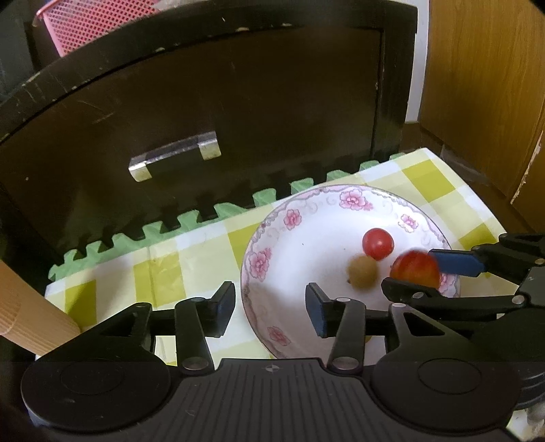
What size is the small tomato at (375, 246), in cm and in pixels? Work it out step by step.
Physical size ≈ 2.7 cm
Edge pixels: (370, 257), (385, 230)
Apparent size = √((385 - 370)² + (257 - 230)²) = 31 px
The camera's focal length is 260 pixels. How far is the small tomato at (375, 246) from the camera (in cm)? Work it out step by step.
Depth = focal length · physical size / apparent size = 260 · 2.7 / 31 = 22.6 cm
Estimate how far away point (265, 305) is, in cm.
19.5
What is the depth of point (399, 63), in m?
0.211
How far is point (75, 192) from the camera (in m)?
0.222
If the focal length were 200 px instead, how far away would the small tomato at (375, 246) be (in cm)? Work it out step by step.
Depth = focal length · physical size / apparent size = 200 · 2.7 / 31 = 17.4 cm
